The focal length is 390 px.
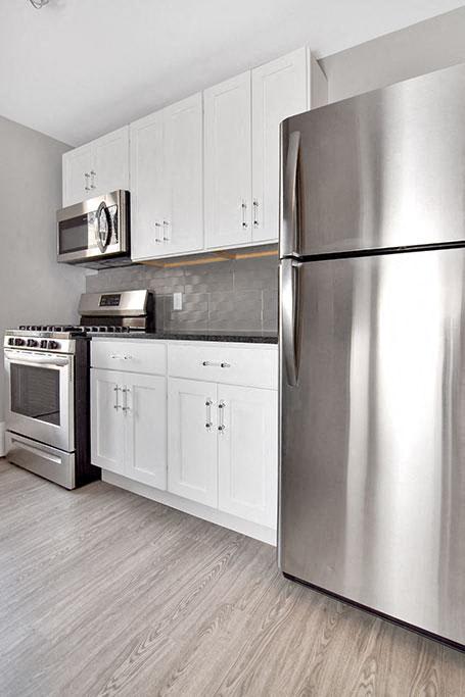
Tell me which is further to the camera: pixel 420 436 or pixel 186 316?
pixel 186 316

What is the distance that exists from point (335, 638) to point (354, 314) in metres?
1.03

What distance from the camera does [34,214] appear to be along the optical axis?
3012 mm

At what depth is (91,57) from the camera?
84.5 inches

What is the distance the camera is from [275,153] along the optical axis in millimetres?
1946

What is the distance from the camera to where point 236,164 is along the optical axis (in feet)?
6.81

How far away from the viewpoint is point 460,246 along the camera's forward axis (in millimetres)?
1083

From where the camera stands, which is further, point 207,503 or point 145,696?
point 207,503

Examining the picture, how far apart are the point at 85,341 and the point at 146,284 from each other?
73 centimetres

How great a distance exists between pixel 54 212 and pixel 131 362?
69.7 inches

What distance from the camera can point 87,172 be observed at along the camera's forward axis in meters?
2.81

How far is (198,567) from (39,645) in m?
0.60

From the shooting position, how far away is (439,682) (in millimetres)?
1094

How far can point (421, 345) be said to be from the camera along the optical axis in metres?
1.14

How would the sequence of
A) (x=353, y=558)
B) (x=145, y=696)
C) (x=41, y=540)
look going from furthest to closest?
(x=41, y=540), (x=353, y=558), (x=145, y=696)

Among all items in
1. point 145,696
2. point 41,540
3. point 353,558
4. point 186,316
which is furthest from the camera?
point 186,316

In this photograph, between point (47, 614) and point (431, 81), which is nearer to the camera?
point (431, 81)

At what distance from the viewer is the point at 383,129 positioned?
118 centimetres

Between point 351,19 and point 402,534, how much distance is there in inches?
88.1

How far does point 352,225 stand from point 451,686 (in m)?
1.35

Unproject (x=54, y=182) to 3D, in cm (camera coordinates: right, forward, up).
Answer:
(-142, 314, 133)

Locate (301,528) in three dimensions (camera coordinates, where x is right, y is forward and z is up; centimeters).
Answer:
(25, 139, -63)

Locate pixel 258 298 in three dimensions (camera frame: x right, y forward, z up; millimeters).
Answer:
(154, 2375, 302)
